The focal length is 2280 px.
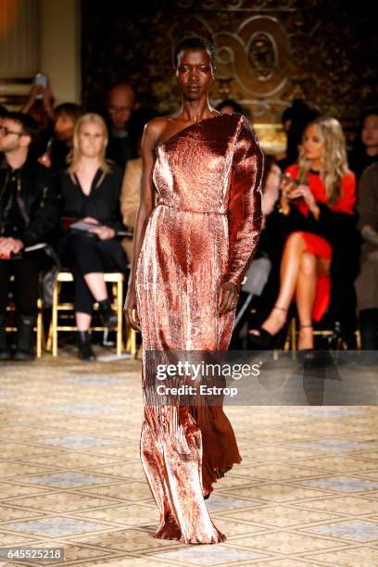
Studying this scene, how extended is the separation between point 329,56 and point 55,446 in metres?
10.0

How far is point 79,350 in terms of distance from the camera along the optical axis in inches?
561

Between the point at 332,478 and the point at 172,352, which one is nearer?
the point at 172,352

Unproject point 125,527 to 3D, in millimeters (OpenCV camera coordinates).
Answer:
(-191, 735, 6860)

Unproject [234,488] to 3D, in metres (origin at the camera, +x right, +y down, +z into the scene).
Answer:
(0.16, 0.71, 7.85)

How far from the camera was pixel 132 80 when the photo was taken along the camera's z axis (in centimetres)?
1863

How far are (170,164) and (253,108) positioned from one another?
12.1m

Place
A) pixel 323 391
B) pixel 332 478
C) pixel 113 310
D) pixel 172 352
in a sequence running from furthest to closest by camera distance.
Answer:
pixel 113 310
pixel 323 391
pixel 332 478
pixel 172 352

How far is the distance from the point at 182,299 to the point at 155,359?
7.6 inches

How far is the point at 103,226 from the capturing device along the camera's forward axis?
14506 mm

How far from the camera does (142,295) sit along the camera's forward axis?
6693 millimetres

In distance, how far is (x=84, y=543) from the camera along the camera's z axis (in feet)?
21.4

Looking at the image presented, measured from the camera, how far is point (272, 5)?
1865 cm

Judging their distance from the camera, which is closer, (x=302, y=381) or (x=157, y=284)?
(x=157, y=284)

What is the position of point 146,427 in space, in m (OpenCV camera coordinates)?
(-0.12, 0.42, 6.67)

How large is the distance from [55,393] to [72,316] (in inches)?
153

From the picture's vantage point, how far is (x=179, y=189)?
6669 mm

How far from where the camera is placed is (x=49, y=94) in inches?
678

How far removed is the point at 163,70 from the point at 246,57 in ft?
2.38

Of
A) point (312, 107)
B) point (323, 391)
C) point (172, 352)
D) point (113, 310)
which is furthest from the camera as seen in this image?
point (312, 107)

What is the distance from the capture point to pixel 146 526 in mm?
6870

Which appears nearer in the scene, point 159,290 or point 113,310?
point 159,290

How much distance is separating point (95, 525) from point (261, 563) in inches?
35.7
